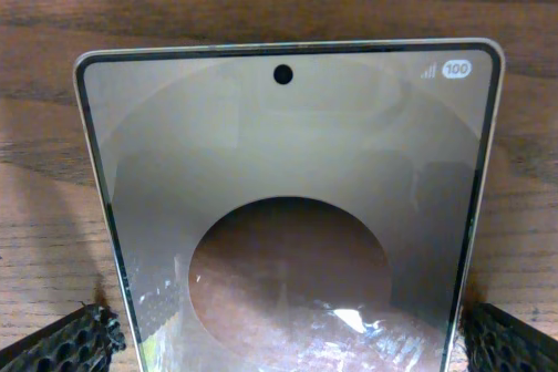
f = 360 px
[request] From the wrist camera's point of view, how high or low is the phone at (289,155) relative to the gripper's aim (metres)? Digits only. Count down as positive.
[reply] -0.046
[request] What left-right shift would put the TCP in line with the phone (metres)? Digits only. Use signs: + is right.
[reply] 0.003
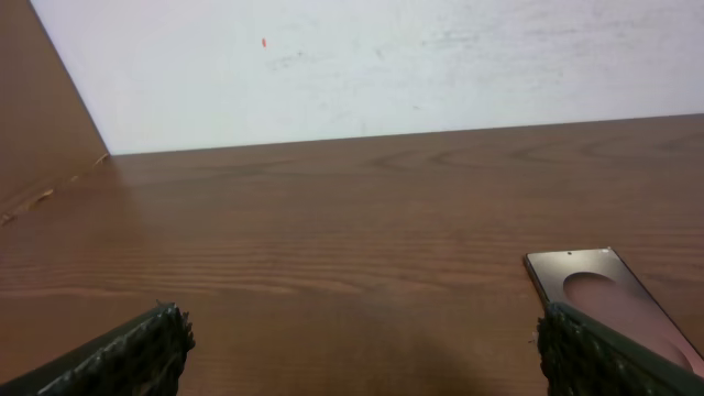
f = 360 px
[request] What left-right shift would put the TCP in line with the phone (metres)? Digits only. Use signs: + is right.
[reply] 0.196
